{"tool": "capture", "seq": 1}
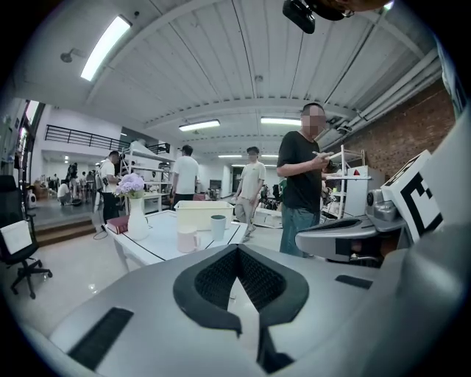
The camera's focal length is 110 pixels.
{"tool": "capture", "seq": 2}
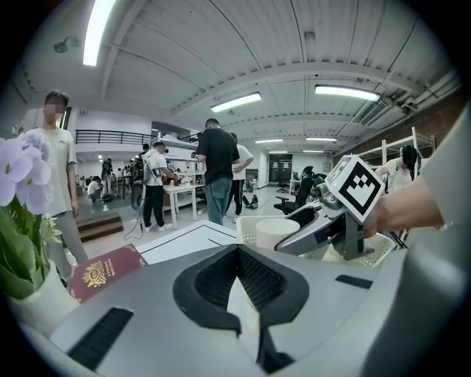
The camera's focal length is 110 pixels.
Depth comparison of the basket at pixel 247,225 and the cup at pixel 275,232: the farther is the basket.
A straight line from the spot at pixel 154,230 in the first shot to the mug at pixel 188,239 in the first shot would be 1 foot long.
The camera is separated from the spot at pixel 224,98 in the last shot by 7 feet.
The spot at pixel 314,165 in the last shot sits 15 feet from the camera.
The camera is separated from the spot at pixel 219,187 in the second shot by 4 feet.
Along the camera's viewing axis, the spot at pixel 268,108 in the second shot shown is 9 feet out.
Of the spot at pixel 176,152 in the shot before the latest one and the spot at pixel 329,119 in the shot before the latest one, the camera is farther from the spot at pixel 176,152 in the shot before the latest one.
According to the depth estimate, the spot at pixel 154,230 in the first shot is 2 feet from the camera.
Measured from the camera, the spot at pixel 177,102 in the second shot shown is 7 feet away.
